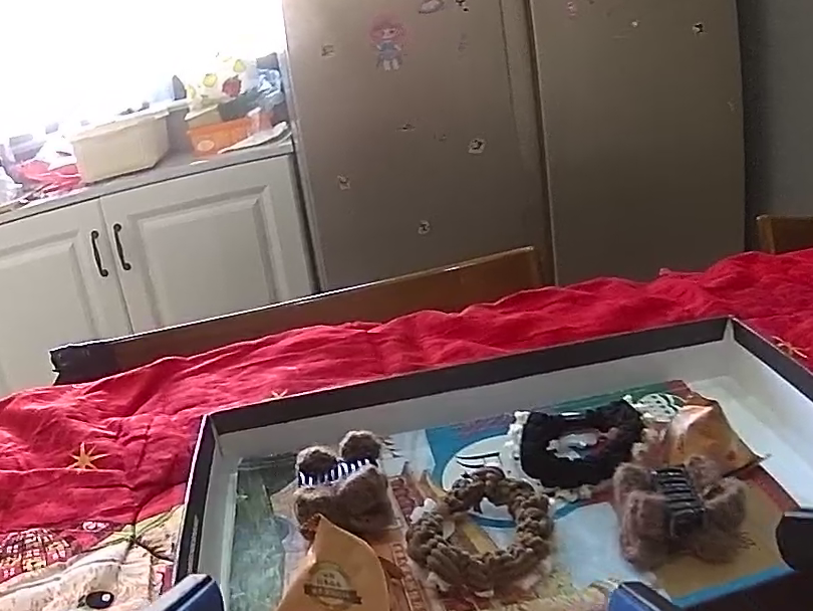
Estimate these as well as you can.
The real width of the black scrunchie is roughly 5.7 centimeters.
